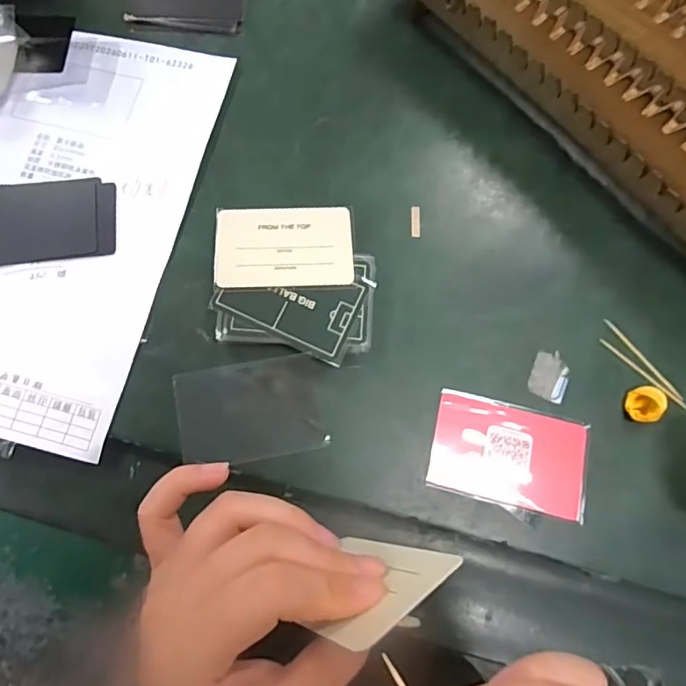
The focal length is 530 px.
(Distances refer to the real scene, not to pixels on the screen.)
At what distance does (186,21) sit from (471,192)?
25.3cm

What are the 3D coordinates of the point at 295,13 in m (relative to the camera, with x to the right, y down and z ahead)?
(-0.036, -0.252, 0.382)

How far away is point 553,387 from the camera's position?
33.7 cm

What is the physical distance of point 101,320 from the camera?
322 millimetres

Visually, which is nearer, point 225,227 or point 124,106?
point 225,227

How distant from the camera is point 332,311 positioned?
1.041ft

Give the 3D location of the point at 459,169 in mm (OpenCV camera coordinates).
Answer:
(79, -120, 363)

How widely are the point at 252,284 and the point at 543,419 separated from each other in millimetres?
192

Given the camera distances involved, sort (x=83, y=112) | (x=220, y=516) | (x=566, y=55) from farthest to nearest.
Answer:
(x=83, y=112) → (x=566, y=55) → (x=220, y=516)

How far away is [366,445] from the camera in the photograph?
0.32 metres

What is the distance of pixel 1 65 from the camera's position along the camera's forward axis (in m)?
0.34

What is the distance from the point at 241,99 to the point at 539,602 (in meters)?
0.37

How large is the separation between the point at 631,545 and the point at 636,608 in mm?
33

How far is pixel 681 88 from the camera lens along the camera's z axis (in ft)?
1.10

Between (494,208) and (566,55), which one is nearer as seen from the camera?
(566,55)

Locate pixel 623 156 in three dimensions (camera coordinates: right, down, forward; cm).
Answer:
(17.1, -11.6, 33.4)

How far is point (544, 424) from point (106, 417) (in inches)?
10.29

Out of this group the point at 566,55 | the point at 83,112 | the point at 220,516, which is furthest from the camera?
the point at 83,112

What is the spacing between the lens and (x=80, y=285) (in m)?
0.33

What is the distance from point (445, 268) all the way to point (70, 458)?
0.849 feet

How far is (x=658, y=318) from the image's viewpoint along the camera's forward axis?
351 mm

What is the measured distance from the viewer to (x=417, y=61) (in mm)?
378

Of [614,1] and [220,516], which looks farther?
[614,1]
